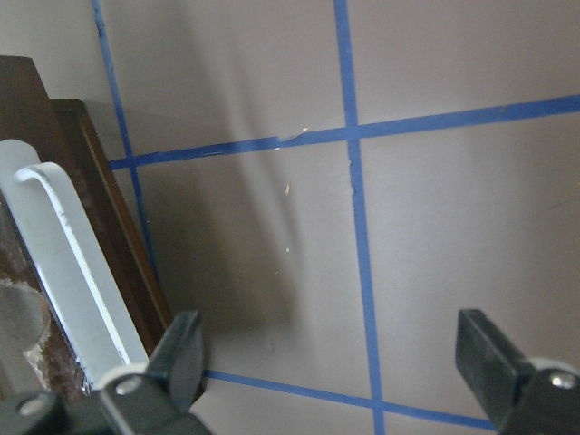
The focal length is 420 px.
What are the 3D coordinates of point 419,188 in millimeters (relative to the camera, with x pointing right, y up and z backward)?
(86, 19, -299)

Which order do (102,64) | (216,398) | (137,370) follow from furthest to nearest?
(216,398) > (102,64) > (137,370)

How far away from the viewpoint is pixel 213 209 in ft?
1.286

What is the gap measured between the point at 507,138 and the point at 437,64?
6.4cm

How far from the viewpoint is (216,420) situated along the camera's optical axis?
18.76 inches

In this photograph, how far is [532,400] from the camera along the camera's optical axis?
0.091 meters

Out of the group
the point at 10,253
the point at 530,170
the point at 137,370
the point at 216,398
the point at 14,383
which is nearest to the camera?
the point at 137,370

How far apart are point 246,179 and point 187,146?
68 millimetres

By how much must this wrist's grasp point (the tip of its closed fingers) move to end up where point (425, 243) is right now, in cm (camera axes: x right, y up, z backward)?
(8.2, 1.9, -14.9)

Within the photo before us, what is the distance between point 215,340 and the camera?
17.33 inches

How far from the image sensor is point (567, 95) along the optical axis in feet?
0.798

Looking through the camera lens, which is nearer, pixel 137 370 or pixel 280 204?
pixel 137 370

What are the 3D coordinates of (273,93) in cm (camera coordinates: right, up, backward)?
(-1.9, 9.5, -33.1)

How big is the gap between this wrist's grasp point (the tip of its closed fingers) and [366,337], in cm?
21.1

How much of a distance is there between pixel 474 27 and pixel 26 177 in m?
0.280

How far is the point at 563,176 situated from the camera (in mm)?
256

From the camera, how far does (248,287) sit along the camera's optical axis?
399 mm

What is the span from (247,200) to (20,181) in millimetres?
171

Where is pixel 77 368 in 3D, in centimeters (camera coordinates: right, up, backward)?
(-13.2, -9.2, -25.4)

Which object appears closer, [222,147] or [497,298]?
[497,298]

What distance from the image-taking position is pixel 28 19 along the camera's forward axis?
43.6 centimetres

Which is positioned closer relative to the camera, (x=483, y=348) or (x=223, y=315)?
(x=483, y=348)

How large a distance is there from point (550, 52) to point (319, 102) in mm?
149

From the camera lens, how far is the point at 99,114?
16.80 inches

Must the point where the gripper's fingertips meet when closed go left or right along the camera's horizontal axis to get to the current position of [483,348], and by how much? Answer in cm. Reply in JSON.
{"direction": "right", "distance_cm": 4.3}

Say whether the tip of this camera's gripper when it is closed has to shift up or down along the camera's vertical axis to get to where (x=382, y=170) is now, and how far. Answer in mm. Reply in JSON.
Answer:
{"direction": "up", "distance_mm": 71}

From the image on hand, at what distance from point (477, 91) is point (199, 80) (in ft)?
0.721
